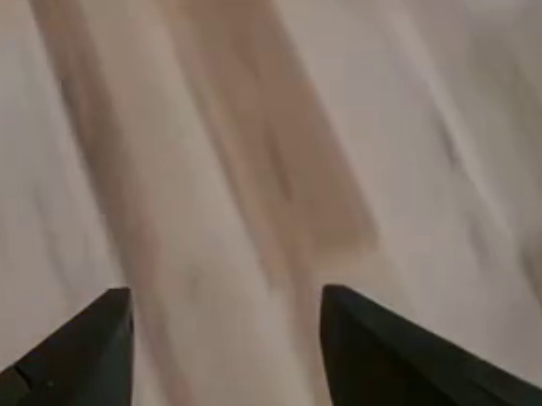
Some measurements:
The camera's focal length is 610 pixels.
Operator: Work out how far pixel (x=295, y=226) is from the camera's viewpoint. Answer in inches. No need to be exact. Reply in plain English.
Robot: Close to 8 in.
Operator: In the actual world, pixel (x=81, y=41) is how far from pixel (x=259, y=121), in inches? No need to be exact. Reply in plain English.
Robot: About 3 in apart.
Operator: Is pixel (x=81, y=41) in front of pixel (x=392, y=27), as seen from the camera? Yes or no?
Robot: yes
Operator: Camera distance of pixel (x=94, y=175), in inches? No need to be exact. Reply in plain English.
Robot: Estimated at 8 in.
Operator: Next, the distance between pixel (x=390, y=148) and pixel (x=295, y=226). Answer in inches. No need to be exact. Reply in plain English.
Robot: Close to 2 in.
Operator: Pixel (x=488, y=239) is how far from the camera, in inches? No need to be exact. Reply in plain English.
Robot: Around 9 in.
